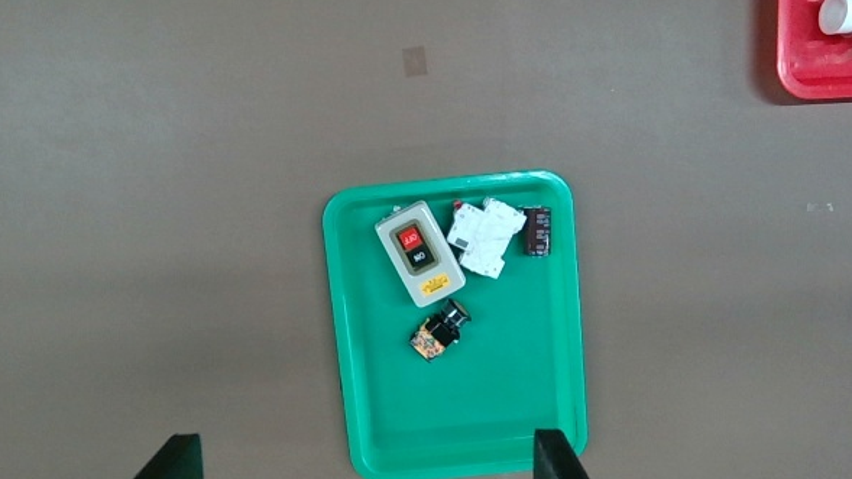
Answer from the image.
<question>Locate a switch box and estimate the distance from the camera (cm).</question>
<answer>(414, 258), 56.8 cm</answer>
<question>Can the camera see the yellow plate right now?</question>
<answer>No</answer>
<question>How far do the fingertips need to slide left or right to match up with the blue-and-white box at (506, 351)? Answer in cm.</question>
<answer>Not in the image</answer>
